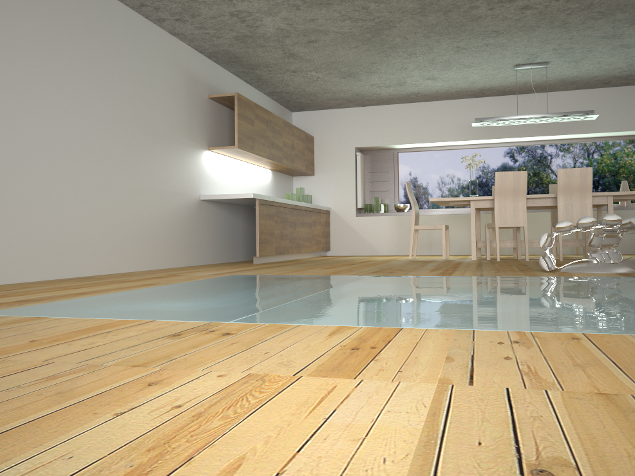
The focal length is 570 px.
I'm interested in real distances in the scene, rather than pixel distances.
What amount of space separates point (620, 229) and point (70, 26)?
4.88 metres

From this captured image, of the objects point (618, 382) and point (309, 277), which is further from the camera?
point (309, 277)

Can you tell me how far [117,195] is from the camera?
5061 mm

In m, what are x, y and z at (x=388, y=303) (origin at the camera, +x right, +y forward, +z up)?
(0.30, 2.41, -0.28)

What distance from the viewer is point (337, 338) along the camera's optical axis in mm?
1593

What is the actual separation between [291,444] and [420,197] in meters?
8.93

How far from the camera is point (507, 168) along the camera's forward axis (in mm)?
9096

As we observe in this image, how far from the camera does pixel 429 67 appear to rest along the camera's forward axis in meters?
7.18

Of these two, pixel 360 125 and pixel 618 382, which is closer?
pixel 618 382

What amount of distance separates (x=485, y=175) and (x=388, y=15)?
439 centimetres

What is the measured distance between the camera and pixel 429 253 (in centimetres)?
902

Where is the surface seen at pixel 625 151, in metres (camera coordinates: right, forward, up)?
(4.68, 8.61, 1.32)

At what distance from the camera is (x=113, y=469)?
71cm

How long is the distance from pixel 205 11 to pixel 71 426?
514 cm

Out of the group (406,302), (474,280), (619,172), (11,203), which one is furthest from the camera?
(619,172)

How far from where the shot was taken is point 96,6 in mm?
4796

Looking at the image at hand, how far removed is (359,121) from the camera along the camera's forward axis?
9340 mm

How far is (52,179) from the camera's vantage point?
431 centimetres

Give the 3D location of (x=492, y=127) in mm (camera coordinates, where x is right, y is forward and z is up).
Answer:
(2703, 8744, 1717)

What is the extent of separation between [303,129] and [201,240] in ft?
12.3

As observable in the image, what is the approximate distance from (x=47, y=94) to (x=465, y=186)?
6708 mm

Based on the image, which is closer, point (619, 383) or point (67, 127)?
point (619, 383)

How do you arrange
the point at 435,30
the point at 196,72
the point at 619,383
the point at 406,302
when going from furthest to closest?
the point at 196,72 > the point at 435,30 > the point at 406,302 > the point at 619,383
